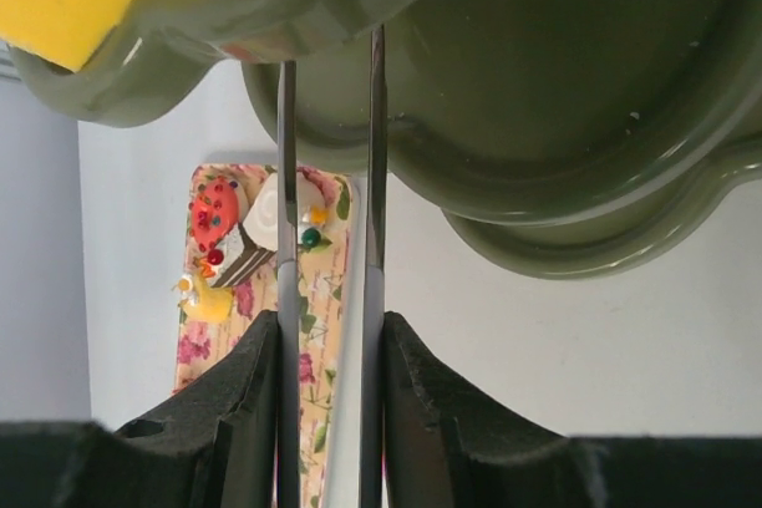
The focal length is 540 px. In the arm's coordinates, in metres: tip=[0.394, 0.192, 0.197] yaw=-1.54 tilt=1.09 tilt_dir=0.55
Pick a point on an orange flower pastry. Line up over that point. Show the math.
Orange flower pastry: at (221, 201)
Going straight down, the gripper lands at: (580, 289)
Offset right in the image ≈ -0.287 m
Offset up in the image ≈ 0.063 m
Image right, in the arm's axes = (cos(yaw), sin(yaw)) = (cos(-1.54), sin(-1.54)) = (0.031, -1.000)
Image up, in the arm's axes = (-sin(yaw), cos(yaw)) = (1.000, 0.031)
Move = offset right * image right + offset up * image up = -0.287 * (0.031, -1.000) + 0.063 * (1.000, 0.031) = (0.054, 0.289) m
Target = tip + move = (0.394, 0.192) + (0.054, 0.289) = (0.448, 0.481) m
Distance to move = sqrt(0.054^2 + 0.289^2) = 0.294 m
Lined up before the move (within 0.02 m)? 0.294 >= 0.02, so no
